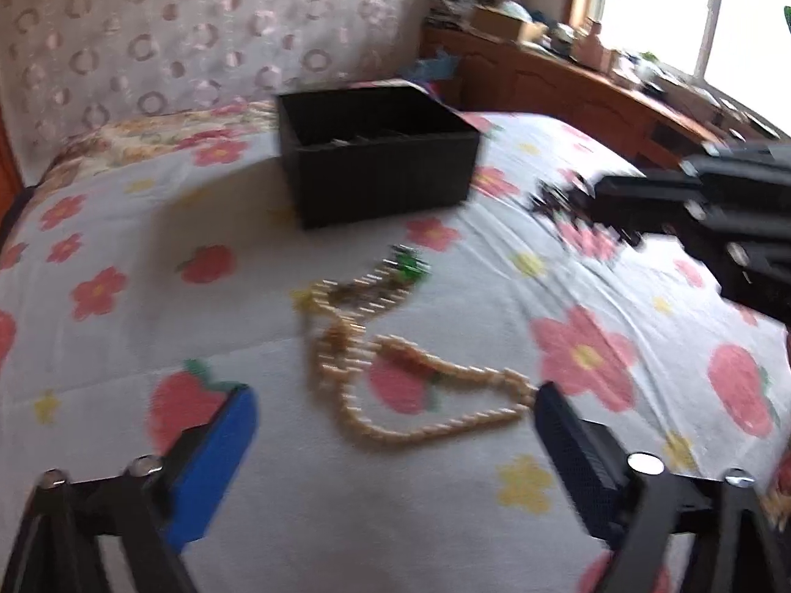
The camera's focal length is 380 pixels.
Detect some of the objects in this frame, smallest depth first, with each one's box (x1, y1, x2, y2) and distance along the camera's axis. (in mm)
1. pearl necklace: [303, 246, 535, 444]; 171 mm
2. black box: [278, 86, 480, 229]; 210 mm
3. cardboard box: [470, 6, 548, 42]; 1511 mm

